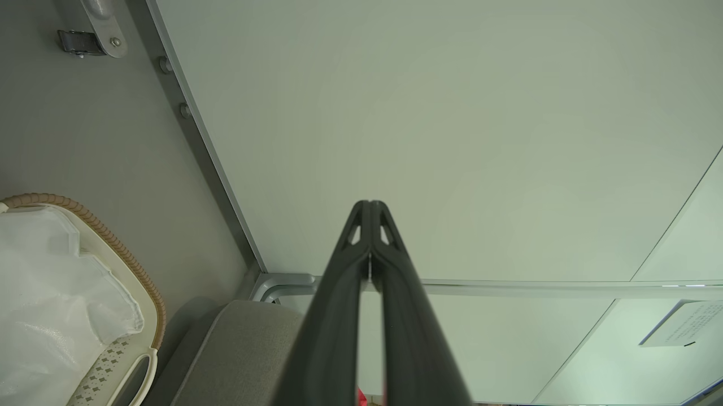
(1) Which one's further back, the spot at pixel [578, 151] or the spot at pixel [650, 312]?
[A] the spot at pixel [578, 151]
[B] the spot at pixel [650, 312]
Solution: [B] the spot at pixel [650, 312]
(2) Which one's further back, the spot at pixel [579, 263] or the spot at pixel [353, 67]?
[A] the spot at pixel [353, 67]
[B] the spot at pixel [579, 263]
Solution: [B] the spot at pixel [579, 263]
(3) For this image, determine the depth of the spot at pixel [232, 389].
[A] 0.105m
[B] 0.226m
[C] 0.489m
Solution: [C] 0.489m
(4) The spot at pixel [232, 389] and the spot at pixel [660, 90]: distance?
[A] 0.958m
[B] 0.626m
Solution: [A] 0.958m
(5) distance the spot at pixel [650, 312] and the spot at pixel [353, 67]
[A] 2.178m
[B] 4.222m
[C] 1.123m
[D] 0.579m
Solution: [C] 1.123m
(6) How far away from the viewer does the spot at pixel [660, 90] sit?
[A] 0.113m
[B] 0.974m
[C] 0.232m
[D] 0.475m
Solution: [D] 0.475m
